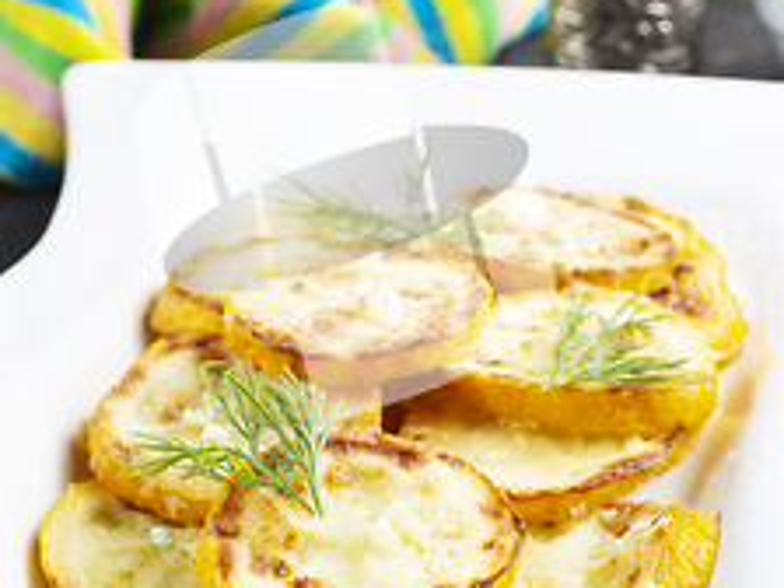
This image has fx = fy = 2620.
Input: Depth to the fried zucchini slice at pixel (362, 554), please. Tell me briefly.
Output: Roughly 23.1 inches.
